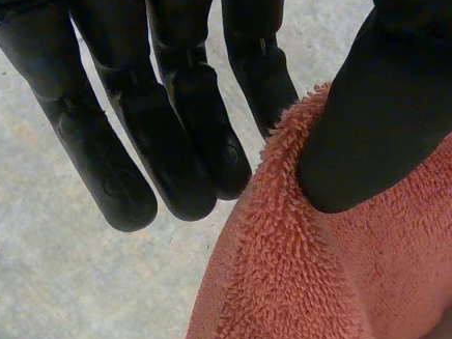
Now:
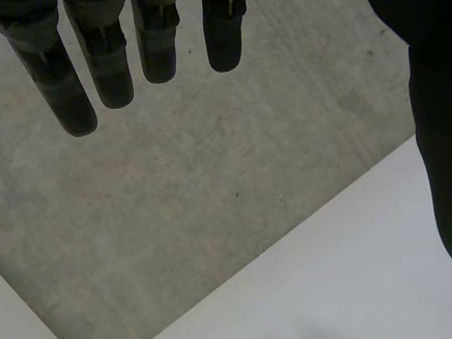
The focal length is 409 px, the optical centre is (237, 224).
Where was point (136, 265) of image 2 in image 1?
[120, 321]
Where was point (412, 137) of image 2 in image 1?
hidden
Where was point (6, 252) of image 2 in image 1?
out of view
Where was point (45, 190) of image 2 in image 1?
[28, 260]
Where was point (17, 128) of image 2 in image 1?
out of view
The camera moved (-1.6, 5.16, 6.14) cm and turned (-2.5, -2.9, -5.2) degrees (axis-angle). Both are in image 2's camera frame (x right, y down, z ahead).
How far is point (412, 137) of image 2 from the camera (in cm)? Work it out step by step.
In image 1: hidden, so can't triangulate
Estimated depth ~ 65.9 cm
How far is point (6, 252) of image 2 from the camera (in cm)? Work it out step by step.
In image 1: out of view, so can't triangulate
Estimated depth ~ 61.3 cm
